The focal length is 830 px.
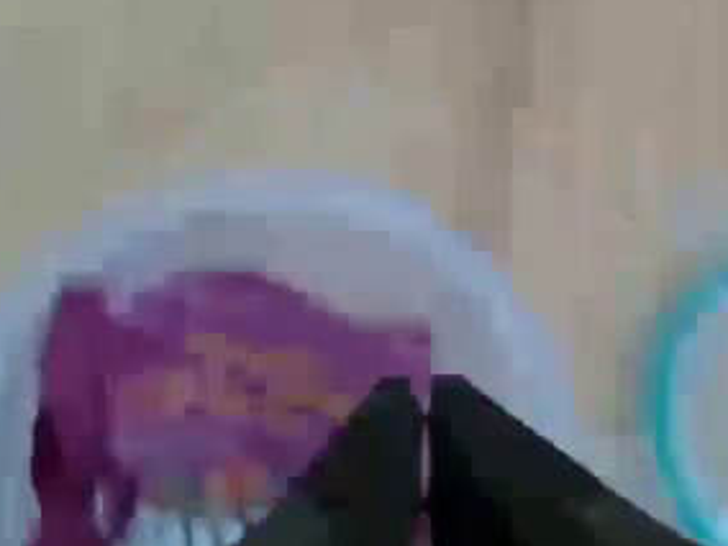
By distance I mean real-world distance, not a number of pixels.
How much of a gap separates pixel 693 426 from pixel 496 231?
84 mm

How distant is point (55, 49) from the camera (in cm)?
23.5

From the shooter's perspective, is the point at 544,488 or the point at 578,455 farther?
the point at 578,455

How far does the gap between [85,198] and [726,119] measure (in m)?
0.211

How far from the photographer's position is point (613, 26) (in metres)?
0.284

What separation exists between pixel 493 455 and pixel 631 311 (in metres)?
0.192

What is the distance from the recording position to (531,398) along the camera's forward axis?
0.243 metres

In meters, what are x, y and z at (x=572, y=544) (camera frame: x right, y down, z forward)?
(0.016, 0.021, 0.064)

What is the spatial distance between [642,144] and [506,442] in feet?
0.706

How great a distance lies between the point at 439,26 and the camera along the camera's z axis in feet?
0.879

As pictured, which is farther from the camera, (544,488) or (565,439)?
(565,439)

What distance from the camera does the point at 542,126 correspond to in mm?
268

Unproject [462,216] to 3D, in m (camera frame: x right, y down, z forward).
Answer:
(0.030, -0.017, 0.255)

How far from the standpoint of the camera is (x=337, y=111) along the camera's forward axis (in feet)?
0.827

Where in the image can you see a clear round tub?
[247, 244]

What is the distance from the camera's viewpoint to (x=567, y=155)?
26.8 centimetres

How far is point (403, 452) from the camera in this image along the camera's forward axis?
0.082 metres

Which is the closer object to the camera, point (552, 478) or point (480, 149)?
point (552, 478)
